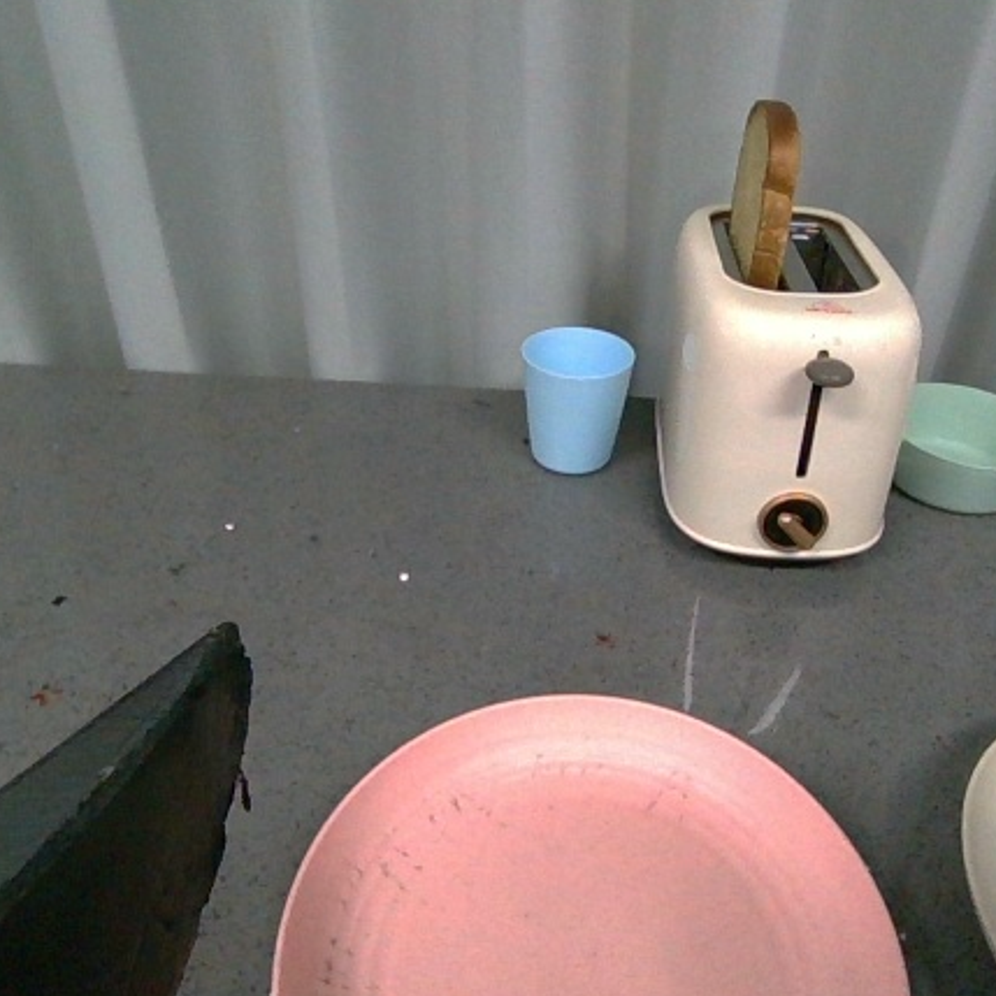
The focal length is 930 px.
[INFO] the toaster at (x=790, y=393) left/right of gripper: right
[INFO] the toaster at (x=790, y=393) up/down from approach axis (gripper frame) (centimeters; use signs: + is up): -15.0
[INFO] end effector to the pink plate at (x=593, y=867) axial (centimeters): 18.0
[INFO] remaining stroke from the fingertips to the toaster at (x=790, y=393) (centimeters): 38.0
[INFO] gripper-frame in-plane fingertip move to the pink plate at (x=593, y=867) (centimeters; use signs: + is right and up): 1.2, -27.9
